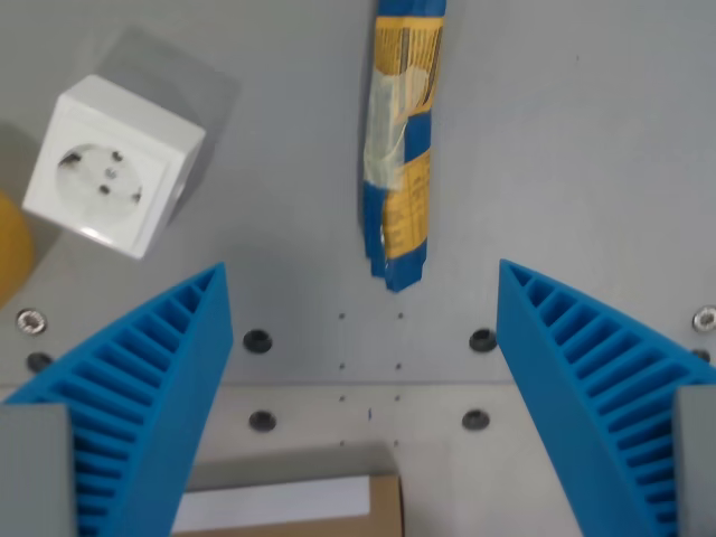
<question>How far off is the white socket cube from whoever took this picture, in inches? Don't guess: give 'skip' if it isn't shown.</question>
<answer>The camera depth at the white socket cube is 13.2 inches.</answer>
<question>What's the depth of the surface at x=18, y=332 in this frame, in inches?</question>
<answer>In camera coordinates, the surface at x=18, y=332 has a depth of 16.4 inches.</answer>
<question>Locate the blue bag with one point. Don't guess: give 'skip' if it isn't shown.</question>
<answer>x=399, y=145</answer>
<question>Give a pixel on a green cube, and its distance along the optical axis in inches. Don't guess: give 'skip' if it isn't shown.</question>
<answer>skip</answer>
